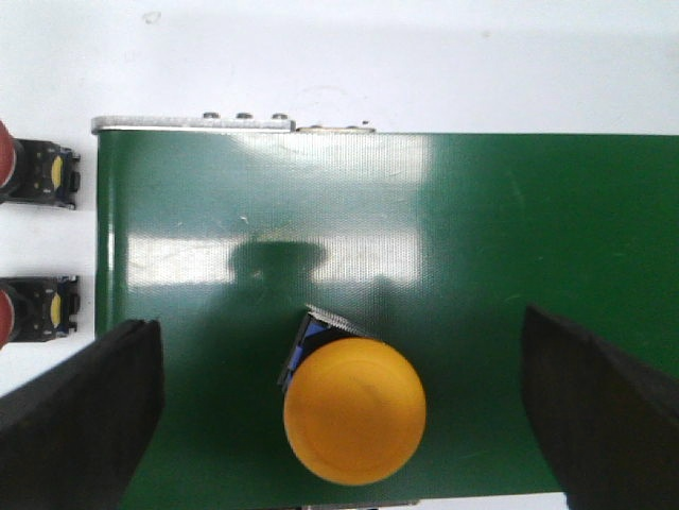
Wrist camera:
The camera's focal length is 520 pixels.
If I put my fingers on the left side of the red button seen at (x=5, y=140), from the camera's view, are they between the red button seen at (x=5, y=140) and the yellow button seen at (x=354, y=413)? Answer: No
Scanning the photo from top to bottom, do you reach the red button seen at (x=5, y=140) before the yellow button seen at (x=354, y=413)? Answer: Yes
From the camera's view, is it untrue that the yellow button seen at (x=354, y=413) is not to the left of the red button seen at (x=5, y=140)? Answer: No
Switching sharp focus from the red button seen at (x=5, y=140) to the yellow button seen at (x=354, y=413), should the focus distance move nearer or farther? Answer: Nearer
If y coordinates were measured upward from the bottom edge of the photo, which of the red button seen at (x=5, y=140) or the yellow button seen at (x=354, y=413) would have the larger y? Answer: The red button
